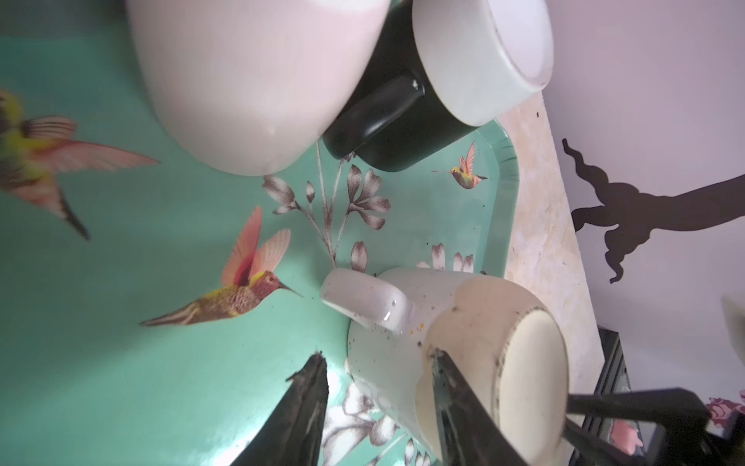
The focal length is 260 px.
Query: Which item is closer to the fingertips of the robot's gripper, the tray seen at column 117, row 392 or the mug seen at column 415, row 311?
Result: The mug
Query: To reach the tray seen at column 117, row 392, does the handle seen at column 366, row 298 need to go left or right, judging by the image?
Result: Left
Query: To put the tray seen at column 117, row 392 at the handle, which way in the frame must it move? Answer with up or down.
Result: Up
